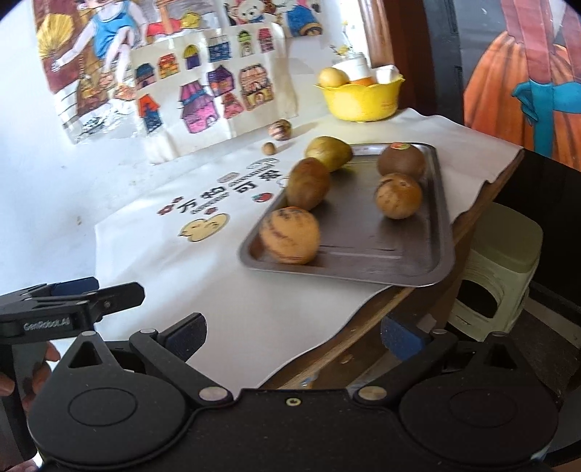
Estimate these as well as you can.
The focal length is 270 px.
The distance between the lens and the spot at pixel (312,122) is 0.621 meters.
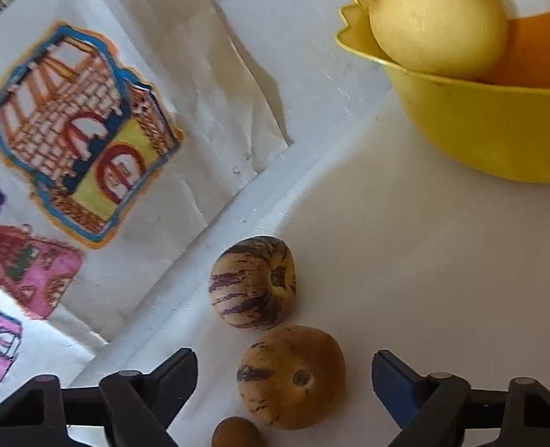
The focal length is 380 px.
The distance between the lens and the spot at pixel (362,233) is 0.225 meters.
